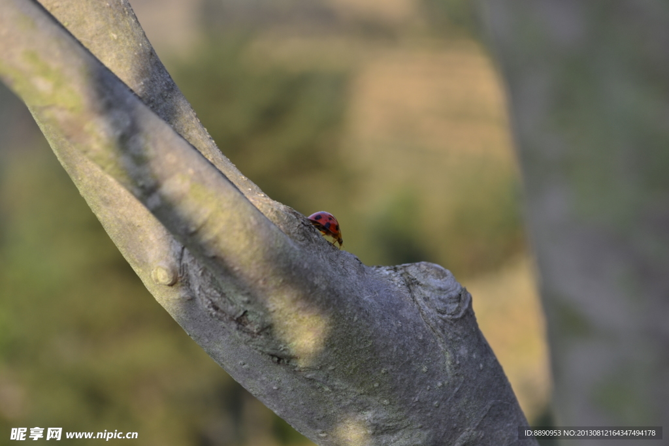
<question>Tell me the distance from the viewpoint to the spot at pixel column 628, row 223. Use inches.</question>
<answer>5.1</answer>
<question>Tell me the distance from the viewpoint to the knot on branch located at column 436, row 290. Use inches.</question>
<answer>4.6</answer>
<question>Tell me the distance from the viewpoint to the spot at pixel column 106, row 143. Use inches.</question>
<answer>3.9</answer>
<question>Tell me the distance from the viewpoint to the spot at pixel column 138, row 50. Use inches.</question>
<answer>4.4</answer>
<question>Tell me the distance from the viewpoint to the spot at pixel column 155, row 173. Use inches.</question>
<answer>4.0</answer>
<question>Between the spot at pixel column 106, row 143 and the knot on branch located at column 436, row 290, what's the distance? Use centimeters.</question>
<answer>5.3</answer>
